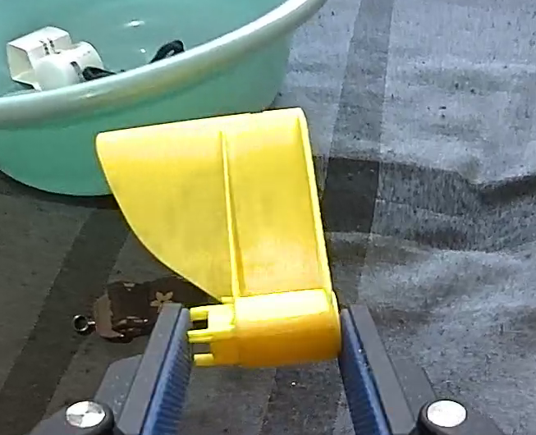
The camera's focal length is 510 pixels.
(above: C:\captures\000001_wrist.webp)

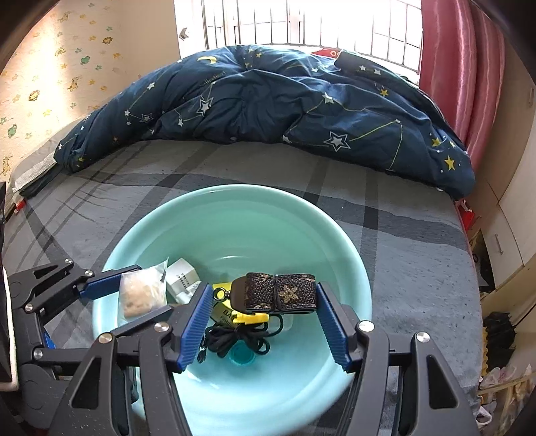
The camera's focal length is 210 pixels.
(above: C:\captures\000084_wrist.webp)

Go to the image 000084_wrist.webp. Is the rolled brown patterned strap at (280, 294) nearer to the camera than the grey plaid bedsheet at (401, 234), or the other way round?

The rolled brown patterned strap.

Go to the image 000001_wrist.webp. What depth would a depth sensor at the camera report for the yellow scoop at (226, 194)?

~135 mm.

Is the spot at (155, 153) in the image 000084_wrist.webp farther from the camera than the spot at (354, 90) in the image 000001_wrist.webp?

Yep.

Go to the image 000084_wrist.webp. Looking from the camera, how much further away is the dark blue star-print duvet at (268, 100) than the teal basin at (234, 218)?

~125 mm.

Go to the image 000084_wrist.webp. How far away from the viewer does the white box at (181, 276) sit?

~233 mm.

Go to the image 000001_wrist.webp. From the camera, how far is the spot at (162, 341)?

~103 mm.

